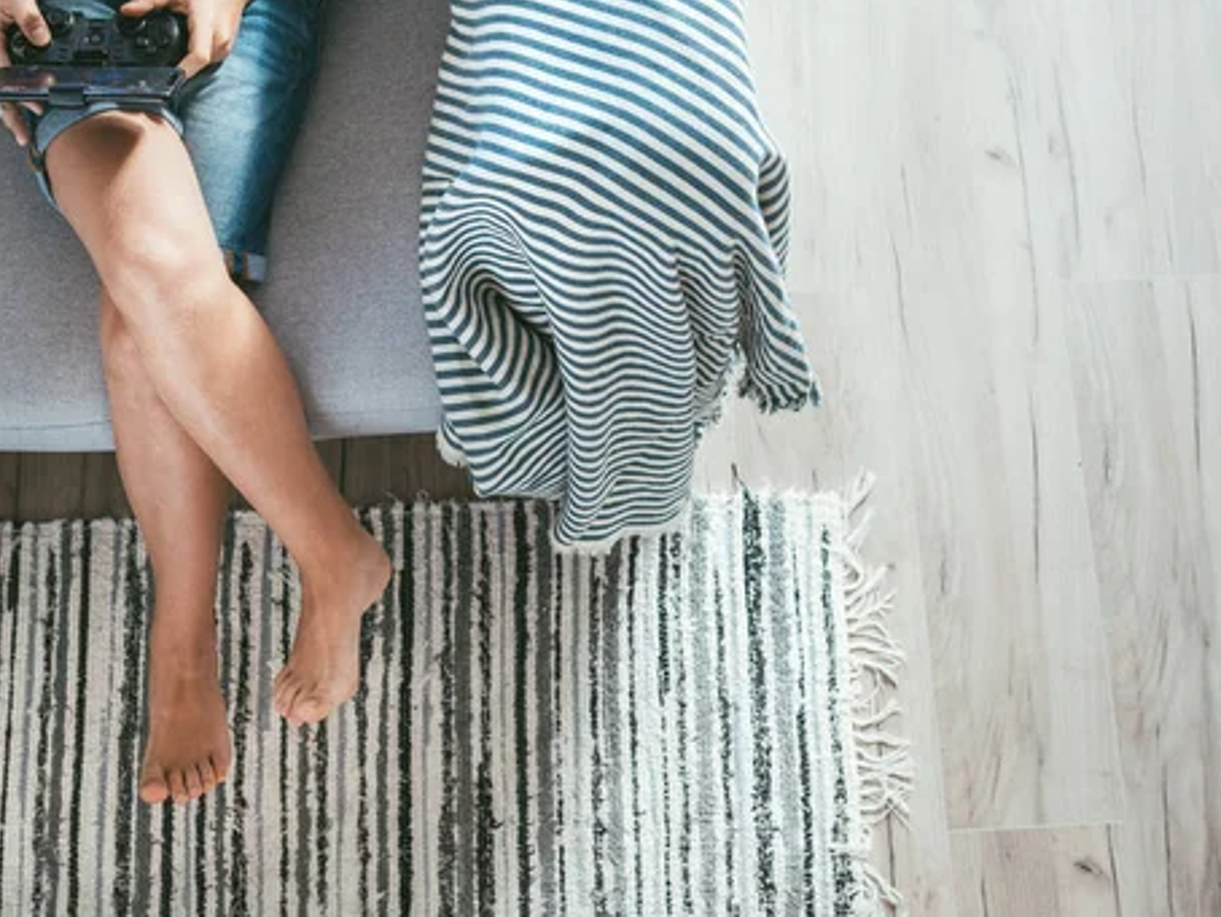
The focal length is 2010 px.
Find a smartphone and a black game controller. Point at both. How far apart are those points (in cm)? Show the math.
Smartphone: at (84, 84), depth ≈ 150.3 cm
Black game controller: at (103, 41), depth ≈ 152.8 cm
Offset across the image ≈ 3.7 cm
Depth offset = 152.8 − 150.3 = 2.5 cm
Distance = √(offset across the image² + depth offset²) = √(3.7² + 2.5²) = 4.5 cm
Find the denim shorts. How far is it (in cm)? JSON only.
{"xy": [216, 98], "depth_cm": 160.1}
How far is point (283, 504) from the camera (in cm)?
159.6
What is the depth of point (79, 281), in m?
1.617
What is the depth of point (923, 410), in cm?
189.3
